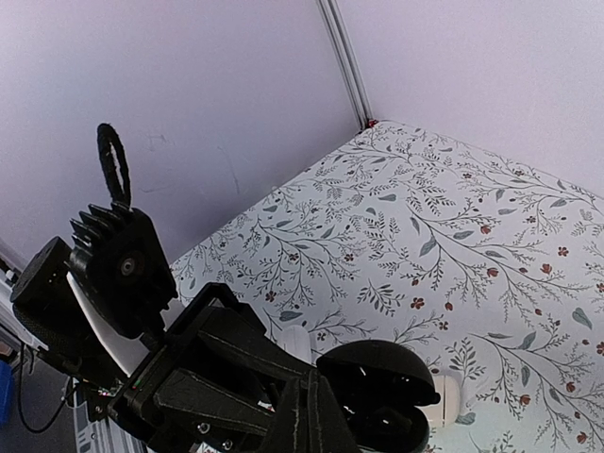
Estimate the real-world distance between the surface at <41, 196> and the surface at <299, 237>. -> roughly 0.506 meters
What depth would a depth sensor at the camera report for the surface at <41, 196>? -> roughly 0.474 meters
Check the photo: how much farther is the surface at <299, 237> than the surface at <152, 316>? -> roughly 0.406 meters
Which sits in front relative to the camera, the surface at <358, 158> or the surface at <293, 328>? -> the surface at <293, 328>
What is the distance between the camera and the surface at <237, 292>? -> roughly 0.489 meters
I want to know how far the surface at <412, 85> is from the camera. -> roughly 0.584 meters
